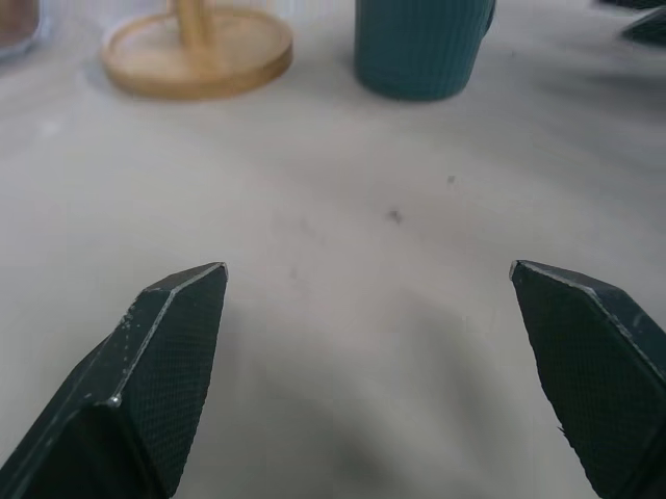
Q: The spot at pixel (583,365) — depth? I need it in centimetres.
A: Maybe 7.3 centimetres.
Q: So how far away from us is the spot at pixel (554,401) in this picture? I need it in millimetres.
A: The camera is 83 millimetres from the spot at pixel (554,401).
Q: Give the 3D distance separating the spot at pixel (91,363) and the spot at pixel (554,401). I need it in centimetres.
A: Roughly 8.6 centimetres.
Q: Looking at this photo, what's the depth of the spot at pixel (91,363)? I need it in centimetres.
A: That's 6.1 centimetres.
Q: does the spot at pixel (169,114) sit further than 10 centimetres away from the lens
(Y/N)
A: Y
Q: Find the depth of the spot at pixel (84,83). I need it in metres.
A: 0.257 metres.
